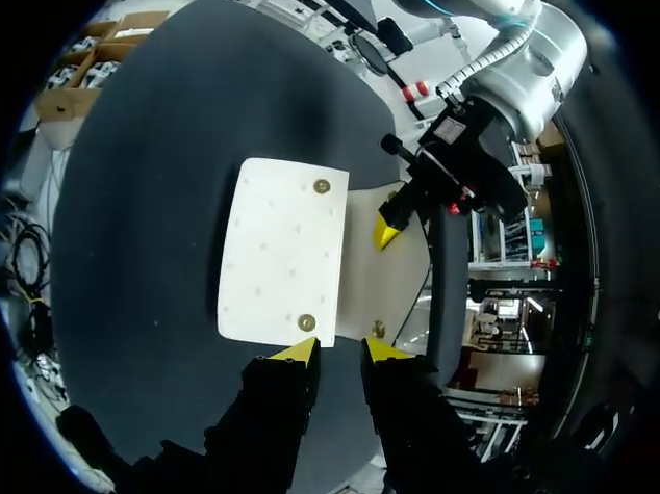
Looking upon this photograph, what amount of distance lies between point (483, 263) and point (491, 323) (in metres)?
3.688

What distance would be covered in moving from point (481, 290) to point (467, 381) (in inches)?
145.08

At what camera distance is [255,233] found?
21.8 centimetres

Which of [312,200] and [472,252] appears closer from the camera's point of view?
[312,200]

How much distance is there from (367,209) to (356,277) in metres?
0.085

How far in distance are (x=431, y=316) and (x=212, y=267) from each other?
101.1 cm

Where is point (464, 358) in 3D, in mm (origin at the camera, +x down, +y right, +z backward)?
(2439, 2950, -3732)

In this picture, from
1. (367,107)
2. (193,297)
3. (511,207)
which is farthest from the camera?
(367,107)

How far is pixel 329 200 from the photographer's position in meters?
0.241

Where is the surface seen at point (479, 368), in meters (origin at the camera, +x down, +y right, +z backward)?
(2.627, 3.222, -3.422)

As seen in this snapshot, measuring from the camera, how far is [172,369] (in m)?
0.179

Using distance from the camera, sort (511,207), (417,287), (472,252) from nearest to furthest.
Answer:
(511,207) → (417,287) → (472,252)

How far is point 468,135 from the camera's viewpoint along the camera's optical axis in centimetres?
13.7

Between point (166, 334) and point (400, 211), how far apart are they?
0.947 feet

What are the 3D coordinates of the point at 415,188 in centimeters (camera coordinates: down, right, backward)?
(-5.7, 8.2, -19.6)

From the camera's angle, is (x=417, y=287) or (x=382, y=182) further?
(x=382, y=182)

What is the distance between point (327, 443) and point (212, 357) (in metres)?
0.340

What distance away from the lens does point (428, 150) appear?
0.164 m

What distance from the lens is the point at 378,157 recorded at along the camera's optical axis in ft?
1.736

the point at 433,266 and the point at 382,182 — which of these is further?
the point at 433,266

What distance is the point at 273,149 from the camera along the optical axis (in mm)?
307

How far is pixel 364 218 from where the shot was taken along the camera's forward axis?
10.63 inches

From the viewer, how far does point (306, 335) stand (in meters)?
0.211
